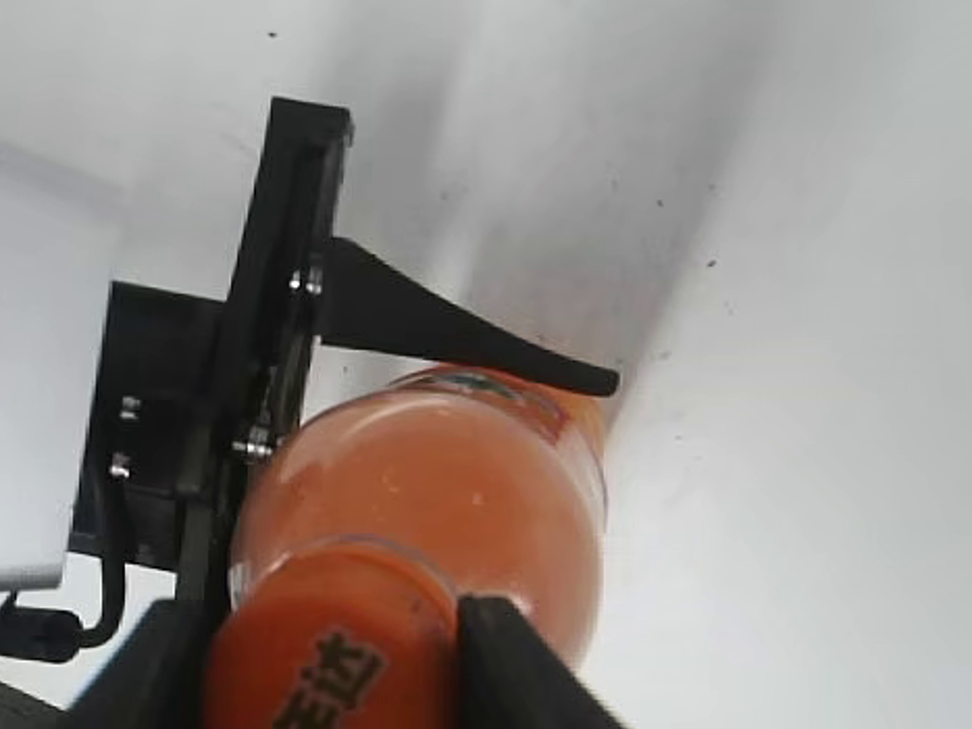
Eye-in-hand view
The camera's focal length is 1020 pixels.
how far from the cap @ (329, 707) are the gripper tips right now
[metres]
Answer: 0.016 m
